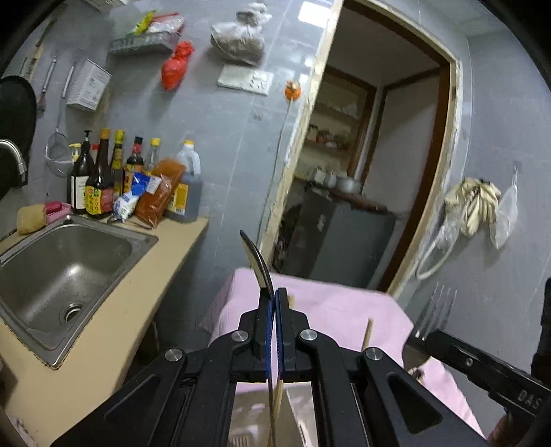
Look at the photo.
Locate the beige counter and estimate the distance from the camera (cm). [114, 330], 22 centimeters
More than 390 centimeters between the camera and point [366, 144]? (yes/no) no
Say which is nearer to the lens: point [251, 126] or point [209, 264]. point [251, 126]
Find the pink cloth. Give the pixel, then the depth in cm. [331, 309], 42 centimeters
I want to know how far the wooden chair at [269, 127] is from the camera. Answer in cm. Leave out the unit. not found
